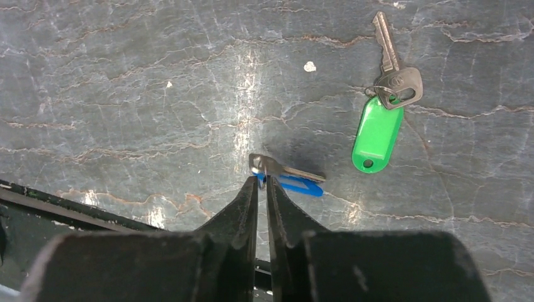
If x increases rightward in the image, is the image x of the green-headed key at x=381, y=121 minus the image x of the blue-headed key at x=297, y=180 positive or negative?
positive
With image x growing to the right, if the target is the green-headed key at x=381, y=121 and the gripper is at the plain silver key at x=264, y=165, is the error (target x minus gripper x) positive or negative?
positive
